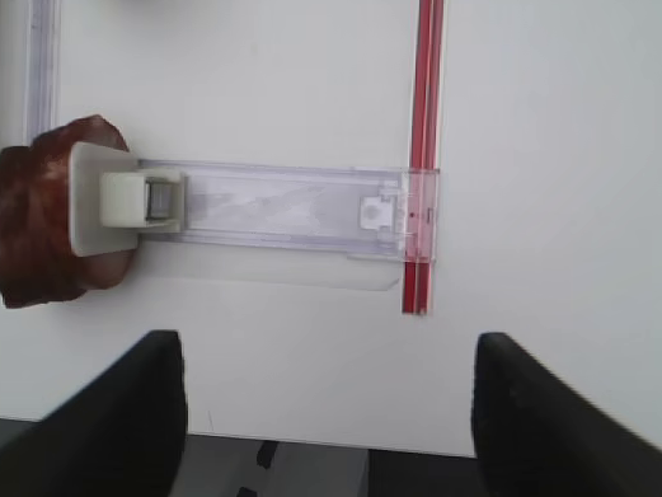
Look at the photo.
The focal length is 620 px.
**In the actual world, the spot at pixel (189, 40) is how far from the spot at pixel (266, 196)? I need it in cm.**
approximately 7.3 centimetres

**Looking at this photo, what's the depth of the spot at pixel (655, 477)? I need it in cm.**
approximately 7.4 centimetres

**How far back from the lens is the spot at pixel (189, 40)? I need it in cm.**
approximately 25.7 centimetres

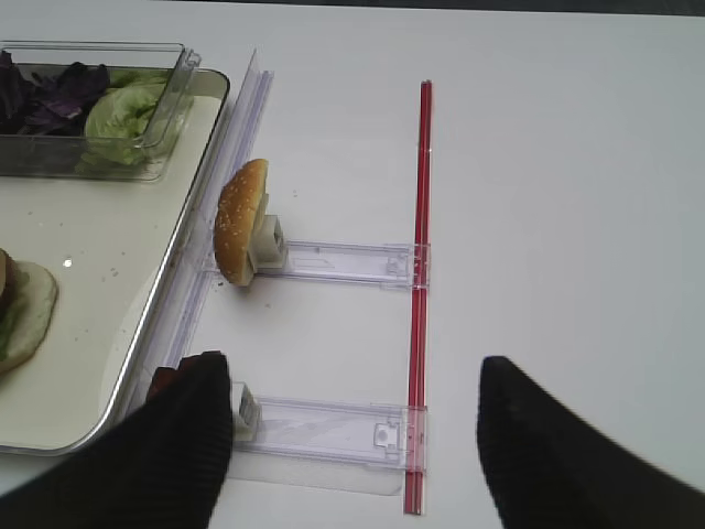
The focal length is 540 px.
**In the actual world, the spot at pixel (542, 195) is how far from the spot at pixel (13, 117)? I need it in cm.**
approximately 46.0 centimetres

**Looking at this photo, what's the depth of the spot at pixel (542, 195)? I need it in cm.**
approximately 44.9 centimetres

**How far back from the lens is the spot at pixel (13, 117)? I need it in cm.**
approximately 47.3 centimetres

